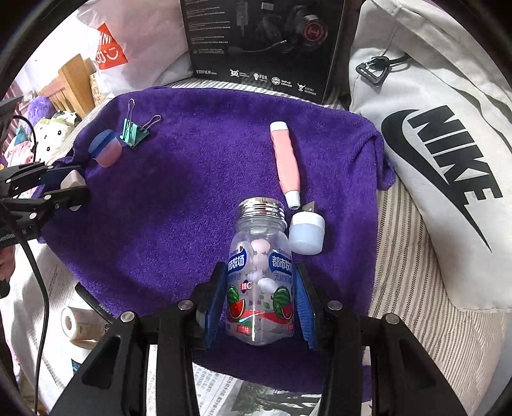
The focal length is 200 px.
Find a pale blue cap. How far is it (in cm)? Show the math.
Position in the image: (306, 233)
Edges: (306, 212), (306, 255)
Apparent size = 255 - 212 = 43 px
True size ≈ 2.7 cm
Depth = focal length · true size / apparent size = 200 · 2.7 / 43 = 12.6 cm
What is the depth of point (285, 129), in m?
0.165
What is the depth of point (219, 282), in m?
0.093
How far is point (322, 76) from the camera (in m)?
0.181
